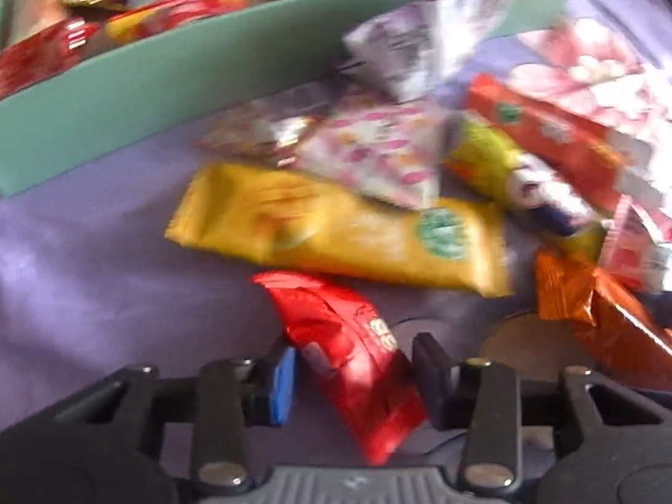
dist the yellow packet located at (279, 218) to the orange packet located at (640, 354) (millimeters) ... 160
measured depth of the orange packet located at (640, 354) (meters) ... 0.158
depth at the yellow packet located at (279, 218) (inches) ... 7.0
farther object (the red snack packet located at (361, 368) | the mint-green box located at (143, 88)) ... mint-green box
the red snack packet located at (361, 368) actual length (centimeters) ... 6.5
